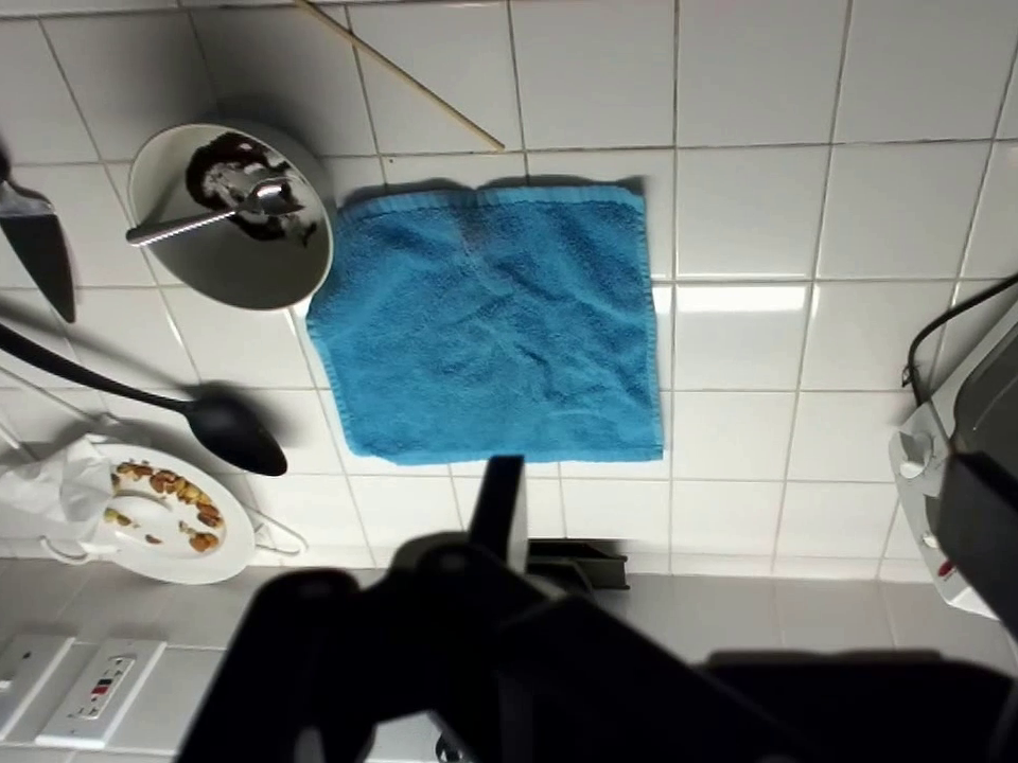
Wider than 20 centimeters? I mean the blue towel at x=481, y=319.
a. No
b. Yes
b
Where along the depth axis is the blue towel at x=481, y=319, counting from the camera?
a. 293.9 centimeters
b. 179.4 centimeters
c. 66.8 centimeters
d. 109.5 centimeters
c
